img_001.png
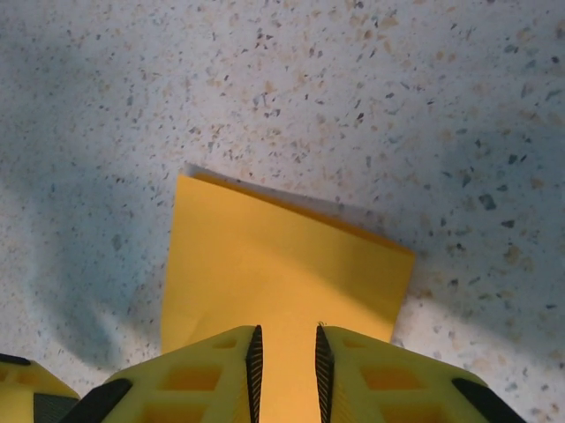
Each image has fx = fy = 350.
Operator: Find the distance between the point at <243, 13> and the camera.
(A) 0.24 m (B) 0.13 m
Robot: (B) 0.13 m
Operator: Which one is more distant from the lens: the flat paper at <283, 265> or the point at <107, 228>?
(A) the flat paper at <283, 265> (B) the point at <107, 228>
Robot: (B) the point at <107, 228>
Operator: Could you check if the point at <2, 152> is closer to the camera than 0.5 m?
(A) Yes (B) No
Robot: (A) Yes
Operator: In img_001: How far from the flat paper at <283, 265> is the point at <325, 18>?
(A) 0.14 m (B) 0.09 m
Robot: (B) 0.09 m
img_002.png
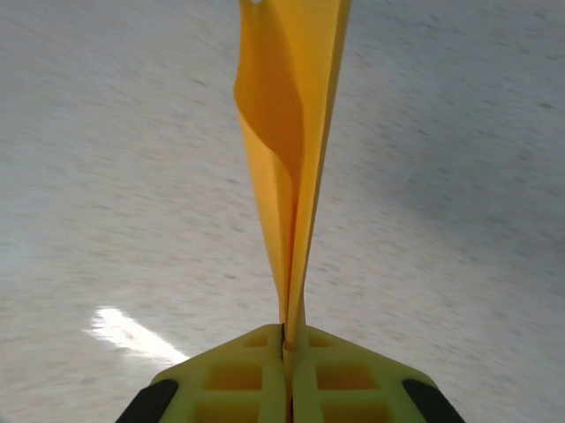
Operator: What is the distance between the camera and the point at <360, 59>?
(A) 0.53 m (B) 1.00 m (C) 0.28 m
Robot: (C) 0.28 m
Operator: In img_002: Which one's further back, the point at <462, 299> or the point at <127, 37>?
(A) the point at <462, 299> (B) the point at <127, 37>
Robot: (B) the point at <127, 37>
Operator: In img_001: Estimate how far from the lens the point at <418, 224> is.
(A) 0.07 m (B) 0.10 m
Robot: (B) 0.10 m
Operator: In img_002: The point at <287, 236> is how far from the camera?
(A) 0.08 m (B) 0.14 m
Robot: (A) 0.08 m
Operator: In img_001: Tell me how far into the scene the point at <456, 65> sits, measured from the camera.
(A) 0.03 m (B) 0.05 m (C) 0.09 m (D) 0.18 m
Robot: (C) 0.09 m
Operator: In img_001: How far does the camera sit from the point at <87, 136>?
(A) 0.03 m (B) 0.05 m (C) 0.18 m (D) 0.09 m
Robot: (C) 0.18 m
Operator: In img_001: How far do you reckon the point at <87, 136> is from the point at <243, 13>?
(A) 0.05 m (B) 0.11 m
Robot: (B) 0.11 m
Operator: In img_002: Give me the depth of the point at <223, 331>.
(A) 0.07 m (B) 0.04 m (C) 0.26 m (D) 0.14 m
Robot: (C) 0.26 m
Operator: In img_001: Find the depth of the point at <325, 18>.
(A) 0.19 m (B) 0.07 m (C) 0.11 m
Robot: (C) 0.11 m
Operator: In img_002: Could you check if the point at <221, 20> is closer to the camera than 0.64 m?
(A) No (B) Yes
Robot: (B) Yes
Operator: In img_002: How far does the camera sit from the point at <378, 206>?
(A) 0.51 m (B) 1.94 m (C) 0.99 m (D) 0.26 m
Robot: (D) 0.26 m
